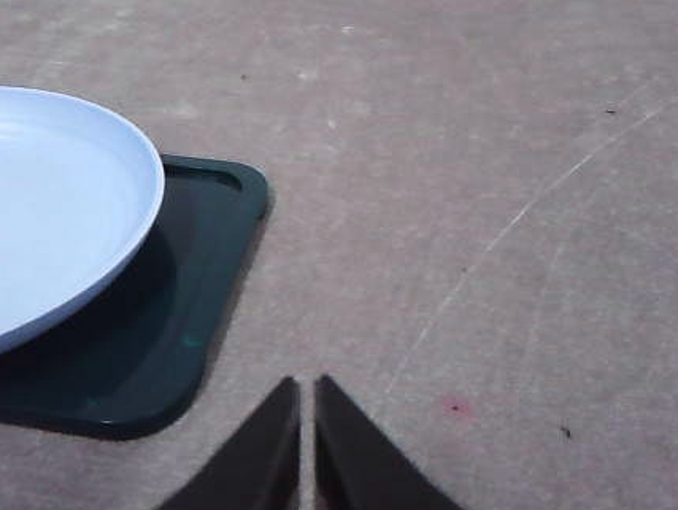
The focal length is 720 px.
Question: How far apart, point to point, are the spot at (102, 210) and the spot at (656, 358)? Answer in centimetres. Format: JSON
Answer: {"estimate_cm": 23.5}

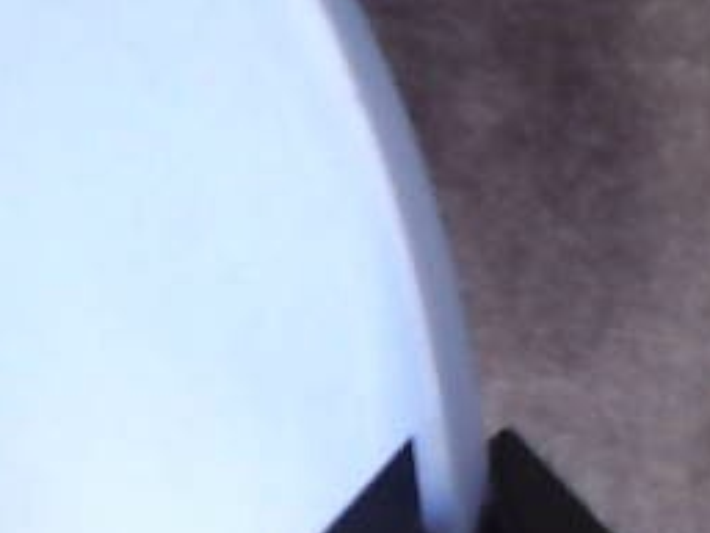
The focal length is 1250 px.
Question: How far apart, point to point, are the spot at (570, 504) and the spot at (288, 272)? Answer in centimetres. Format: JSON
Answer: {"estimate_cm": 4.3}

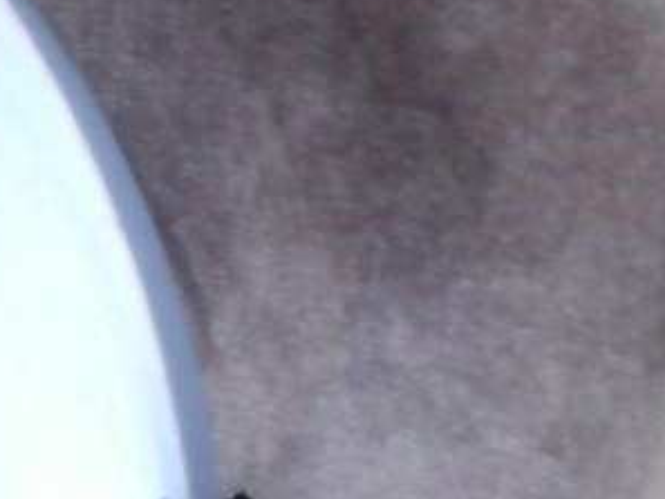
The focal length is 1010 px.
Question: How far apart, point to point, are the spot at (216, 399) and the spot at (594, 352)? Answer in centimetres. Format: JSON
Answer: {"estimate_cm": 7.4}

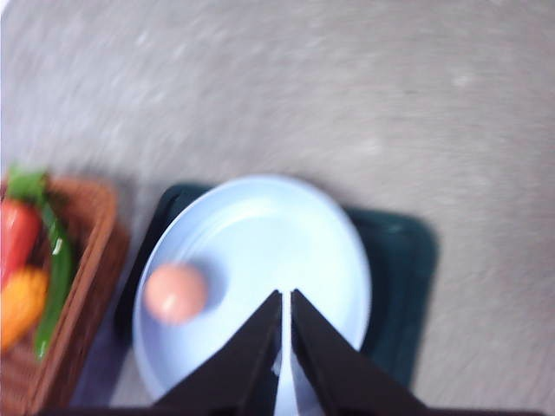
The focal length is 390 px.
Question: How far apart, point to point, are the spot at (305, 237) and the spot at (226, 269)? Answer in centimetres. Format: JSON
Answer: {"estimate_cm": 7.8}

